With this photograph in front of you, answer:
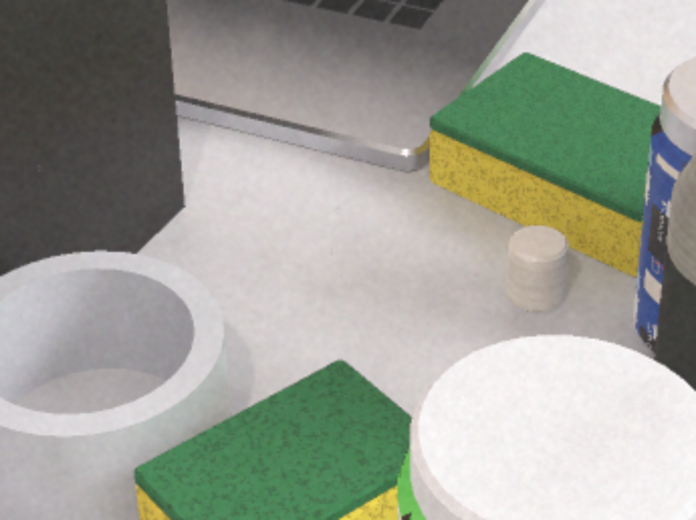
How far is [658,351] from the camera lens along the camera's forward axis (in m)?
0.570

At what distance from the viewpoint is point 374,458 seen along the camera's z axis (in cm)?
57.5

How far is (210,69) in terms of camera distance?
31.86 inches

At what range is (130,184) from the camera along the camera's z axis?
2.301 ft

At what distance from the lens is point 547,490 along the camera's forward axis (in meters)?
0.404
